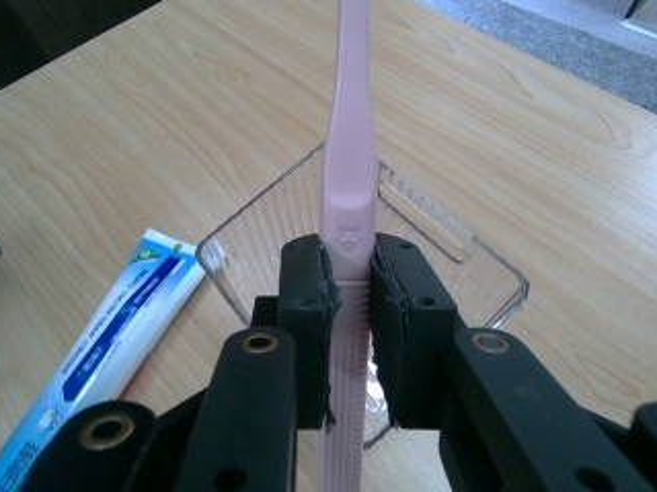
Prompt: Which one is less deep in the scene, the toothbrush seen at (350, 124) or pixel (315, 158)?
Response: The toothbrush seen at (350, 124).

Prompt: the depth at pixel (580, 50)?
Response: 1.313 meters.

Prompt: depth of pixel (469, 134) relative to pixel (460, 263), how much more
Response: 0.162 meters.

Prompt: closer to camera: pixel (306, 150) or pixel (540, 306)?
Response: Pixel (540, 306).

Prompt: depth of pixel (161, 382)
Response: 0.269 meters.

